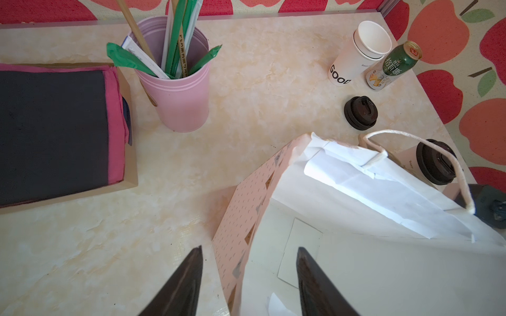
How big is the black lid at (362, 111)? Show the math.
Real span ≈ 8.5 cm
Endpoints: (348, 121), (374, 104)
Apparent span = √((374 − 348)² + (121 − 104)²) = 31 px
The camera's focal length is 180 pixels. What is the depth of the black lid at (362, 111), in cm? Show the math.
Distance = focal length × real span / apparent span = 180 × 8.5 / 31 = 49.4 cm
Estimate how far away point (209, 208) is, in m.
0.345
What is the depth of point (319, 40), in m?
0.544
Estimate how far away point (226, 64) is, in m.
0.443
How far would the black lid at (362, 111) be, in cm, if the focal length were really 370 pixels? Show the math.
Distance = focal length × real span / apparent span = 370 × 8.5 / 31 = 101.5 cm
